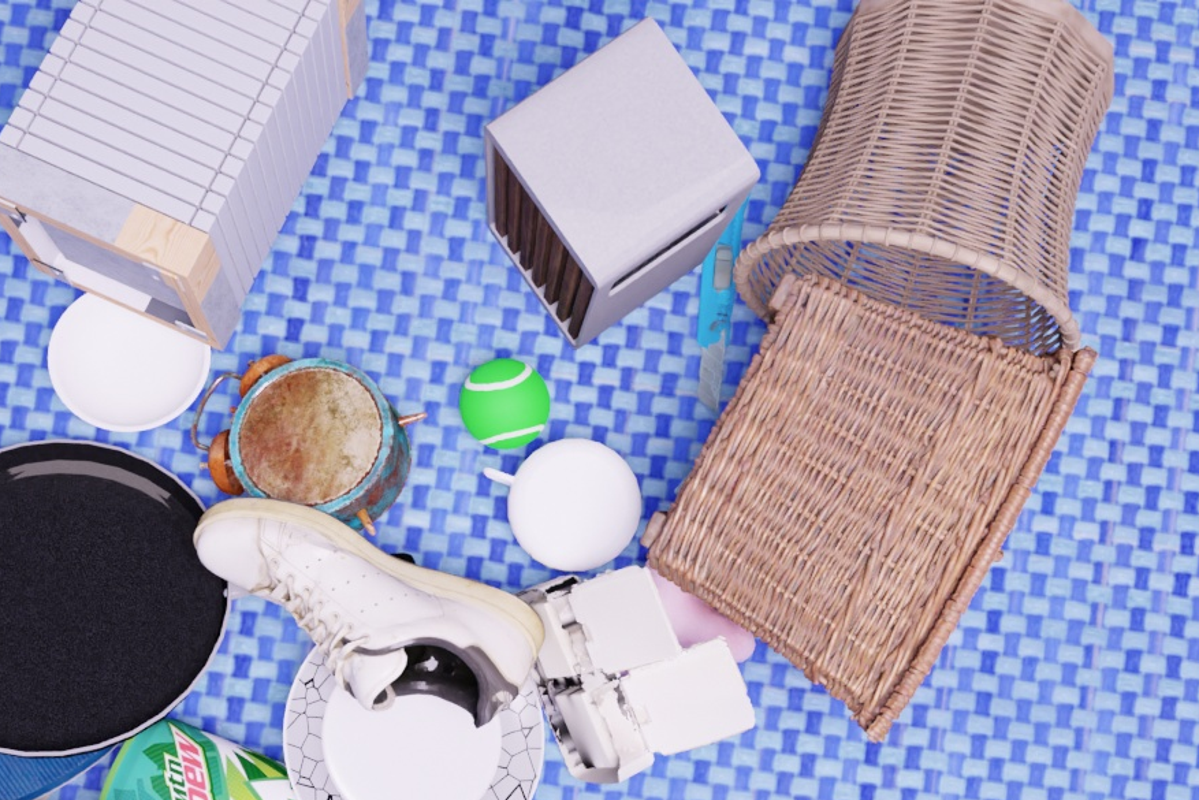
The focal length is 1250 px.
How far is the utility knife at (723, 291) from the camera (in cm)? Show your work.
Edge pixels: (747, 193), (716, 413)
Real size across the line of sight ≈ 16.5 cm
Size in the image = sqrt((747 - 716)^2 + (413 - 193)^2) = 222 px
Distance = focal length * real size / size in the image = 1250 * 16.5 / 222 = 92.9 cm
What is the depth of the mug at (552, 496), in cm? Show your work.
Edge pixels: (511, 530), (636, 480)
Real size across the line of sight ≈ 9.6 cm
Size in the image = sqrt((636 - 511)^2 + (530 - 480)^2) = 135 px
Distance = focal length * real size / size in the image = 1250 * 9.6 / 135 = 88.9 cm
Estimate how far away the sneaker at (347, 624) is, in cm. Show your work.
Edge pixels: (194, 540), (526, 684)
Real size across the line of sight ≈ 23.6 cm
Size in the image = sqrt((526 - 194)^2 + (684 - 540)^2) = 362 px
Distance = focal length * real size / size in the image = 1250 * 23.6 / 362 = 81.5 cm
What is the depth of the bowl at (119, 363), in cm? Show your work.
Edge pixels: (49, 338), (196, 400)
Real size across the line of sight ≈ 11.4 cm
Size in the image = sqrt((196 - 49)^2 + (400 - 338)^2) = 160 px
Distance = focal length * real size / size in the image = 1250 * 11.4 / 160 = 89.1 cm
